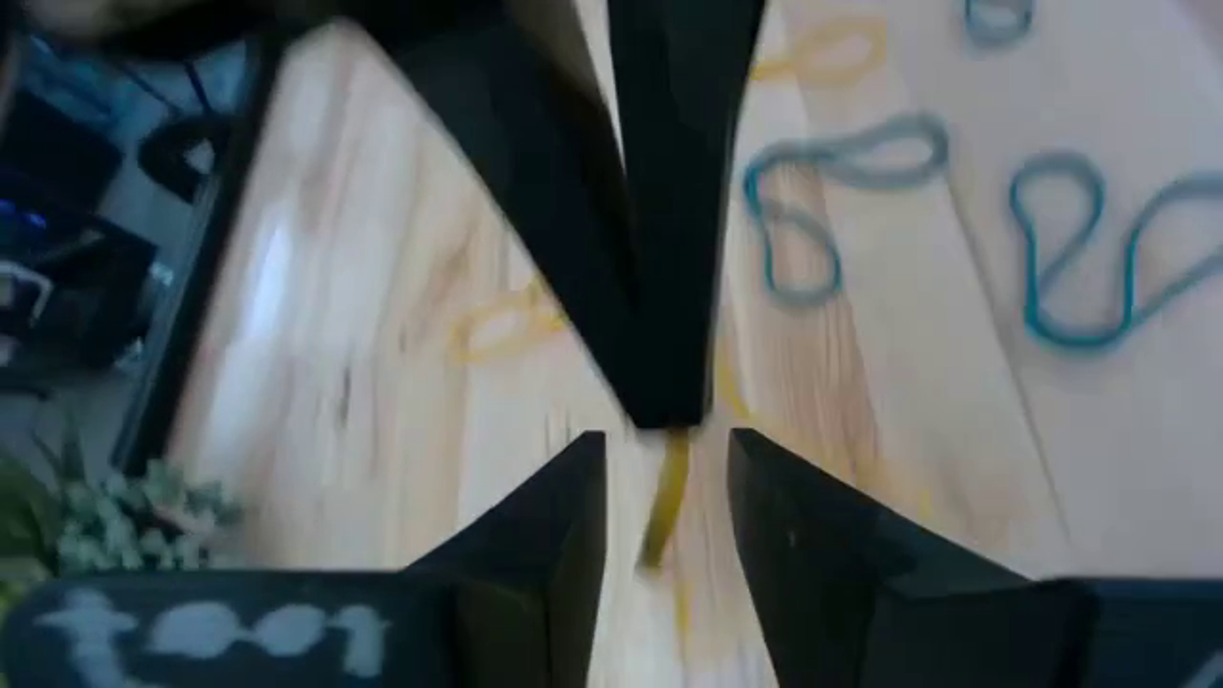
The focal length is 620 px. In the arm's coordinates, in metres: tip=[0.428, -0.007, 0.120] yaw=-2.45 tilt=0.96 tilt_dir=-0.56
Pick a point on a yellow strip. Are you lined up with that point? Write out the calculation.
Yellow strip: at (851, 75)
Where the gripper would land if it went straight down: (672, 458)
Offset right in the image ≈ 0.058 m
Offset up in the image ≈ 0.209 m
Image right, in the arm's axes = (cos(yaw), sin(yaw)) = (cos(-2.45), sin(-2.45)) = (-0.770, -0.638)
Image up, in the arm's axes = (-sin(yaw), cos(yaw)) = (0.638, -0.770)
Move = offset right × image right + offset up × image up = 0.058 × (-0.770, -0.638) + 0.209 × (0.638, -0.770) = (0.089, -0.198) m
Goal = tip + move = (0.428, -0.007) + (0.089, -0.198) = (0.517, -0.205) m
Distance to move = √(0.089² + (-0.198)²) = 0.217 m
Lined up (within 0.02 m)? 0.217 ≥ 0.02, so no
